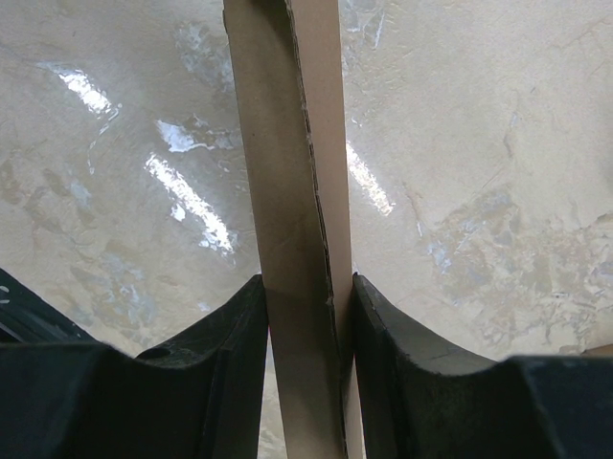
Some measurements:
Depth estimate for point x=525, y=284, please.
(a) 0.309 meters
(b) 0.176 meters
a
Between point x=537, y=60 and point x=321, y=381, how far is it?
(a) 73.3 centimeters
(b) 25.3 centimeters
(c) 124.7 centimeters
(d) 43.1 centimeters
b
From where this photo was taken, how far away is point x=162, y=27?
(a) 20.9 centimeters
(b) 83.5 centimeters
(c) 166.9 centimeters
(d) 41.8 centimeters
a
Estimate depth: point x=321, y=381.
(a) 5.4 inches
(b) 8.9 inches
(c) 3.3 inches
a
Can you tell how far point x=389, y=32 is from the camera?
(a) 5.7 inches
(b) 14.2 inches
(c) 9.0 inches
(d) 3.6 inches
c
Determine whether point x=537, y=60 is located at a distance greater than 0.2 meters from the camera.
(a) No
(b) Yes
b
